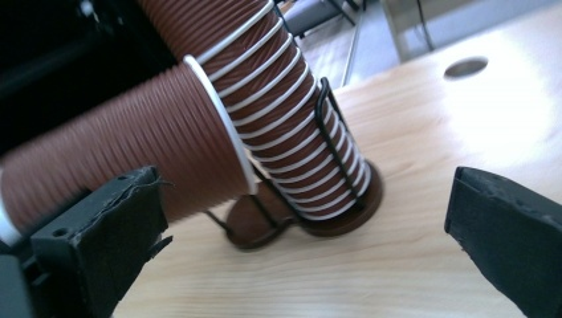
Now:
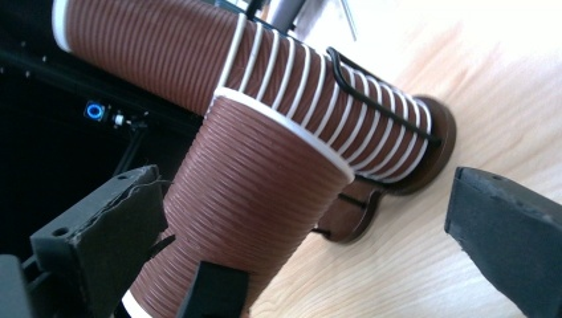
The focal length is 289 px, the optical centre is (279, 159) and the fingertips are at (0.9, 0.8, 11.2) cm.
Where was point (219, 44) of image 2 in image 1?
[236, 13]
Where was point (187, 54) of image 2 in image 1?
[202, 2]
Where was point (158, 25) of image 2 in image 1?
out of view
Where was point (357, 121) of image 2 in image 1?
[310, 153]
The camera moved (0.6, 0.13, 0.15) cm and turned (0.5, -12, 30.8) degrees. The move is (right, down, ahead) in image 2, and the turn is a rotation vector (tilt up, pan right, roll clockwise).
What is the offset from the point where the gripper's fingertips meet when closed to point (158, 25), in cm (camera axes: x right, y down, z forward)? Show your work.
Same point in image 1: out of view, so can't triangulate
Depth ~ 18.9 cm
Right of the camera = (x - centre x) * depth / focal length = (158 - 279) * 18.9 / 289 = -7.9 cm
Down from the camera = (y - centre y) * depth / focal length = (25 - 159) * 18.9 / 289 = -8.8 cm
From the fingertips = (right, down, depth) - fingertips = (-7.9, -8.8, 18.9) - (0.9, 0.8, 11.2) = (-8.8, -9.6, 7.7) cm
Between the fingers? no
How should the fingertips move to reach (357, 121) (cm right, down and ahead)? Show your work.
Same point in image 1: (310, 153)
Lens distortion: small
With the camera's turn undone = (310, 153) rotated by (-0.5, 12, -30.8) degrees = (363, 123)
Shift in x = 363 - 357 = 6 px, too small to triangulate
Depth ~ 23.0 cm
Right of the camera = (x - centre x) * depth / focal length = (357 - 279) * 23.0 / 289 = 6.2 cm
Down from the camera = (y - centre y) * depth / focal length = (121 - 159) * 23.0 / 289 = -3.0 cm
From the fingertips = (right, down, depth) - fingertips = (6.2, -3.0, 23.0) - (0.9, 0.8, 11.2) = (5.3, -3.8, 11.8) cm
Between the fingers? no
